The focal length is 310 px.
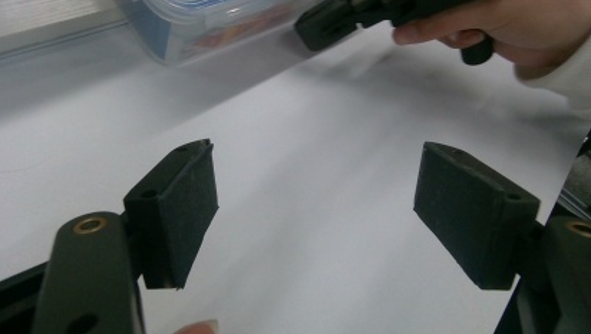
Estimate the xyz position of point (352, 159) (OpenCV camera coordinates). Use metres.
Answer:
(0.039, -0.005, 0.214)

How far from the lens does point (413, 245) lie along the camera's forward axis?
0.188 meters

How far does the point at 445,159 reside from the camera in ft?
0.308

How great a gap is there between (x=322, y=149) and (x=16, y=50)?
0.653 ft

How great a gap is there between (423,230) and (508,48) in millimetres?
153

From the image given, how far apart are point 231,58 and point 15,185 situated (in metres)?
0.157

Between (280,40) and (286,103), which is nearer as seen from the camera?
(286,103)

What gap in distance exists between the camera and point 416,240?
19.1cm

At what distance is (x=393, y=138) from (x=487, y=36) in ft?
0.325

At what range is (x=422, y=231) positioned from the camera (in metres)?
0.196

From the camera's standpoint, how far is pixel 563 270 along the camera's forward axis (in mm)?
60

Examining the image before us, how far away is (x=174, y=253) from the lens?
77mm

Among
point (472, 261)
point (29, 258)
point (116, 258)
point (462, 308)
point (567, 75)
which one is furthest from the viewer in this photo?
point (567, 75)

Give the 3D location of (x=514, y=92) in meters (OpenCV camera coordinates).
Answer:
(0.228, -0.078, 0.323)

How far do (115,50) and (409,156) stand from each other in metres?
0.222

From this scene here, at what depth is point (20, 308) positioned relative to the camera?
6.1cm

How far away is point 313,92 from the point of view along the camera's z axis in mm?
243

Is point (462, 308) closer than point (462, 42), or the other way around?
point (462, 308)

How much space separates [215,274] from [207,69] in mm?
148

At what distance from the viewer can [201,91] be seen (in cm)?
21.3

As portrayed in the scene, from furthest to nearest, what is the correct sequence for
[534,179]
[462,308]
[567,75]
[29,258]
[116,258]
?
[534,179]
[567,75]
[462,308]
[29,258]
[116,258]

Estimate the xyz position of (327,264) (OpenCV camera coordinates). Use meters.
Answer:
(0.017, 0.053, 0.168)
